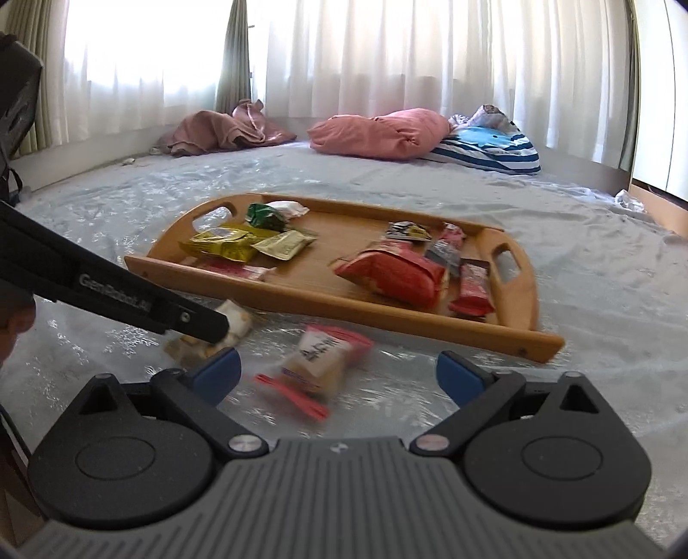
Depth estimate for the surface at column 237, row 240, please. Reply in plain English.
Estimated at 30.8cm.
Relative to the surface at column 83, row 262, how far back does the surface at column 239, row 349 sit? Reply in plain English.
The gap is 11.6cm.
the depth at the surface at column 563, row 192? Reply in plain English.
The depth is 90.4cm.
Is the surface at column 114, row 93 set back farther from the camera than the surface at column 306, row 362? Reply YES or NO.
YES
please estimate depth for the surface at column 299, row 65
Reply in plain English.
155.7cm, roughly.
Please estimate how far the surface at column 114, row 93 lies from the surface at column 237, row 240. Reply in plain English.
133.3cm
